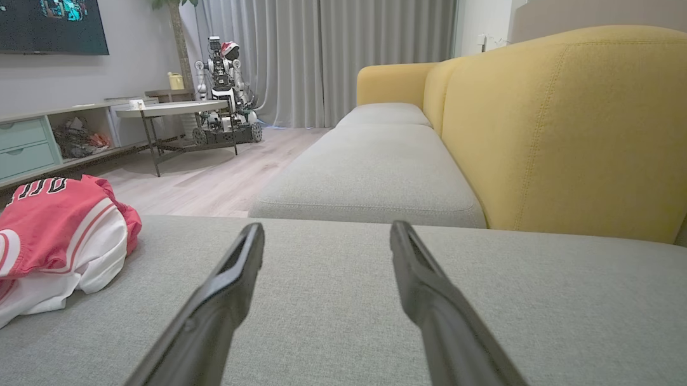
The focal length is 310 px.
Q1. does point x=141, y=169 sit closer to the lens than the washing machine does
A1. I can't answer that: there isn't a washing machine in the photo.

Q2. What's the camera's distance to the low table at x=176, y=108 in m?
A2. 2.13 metres.

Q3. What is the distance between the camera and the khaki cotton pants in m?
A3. This photo doesn't show any khaki cotton pants.

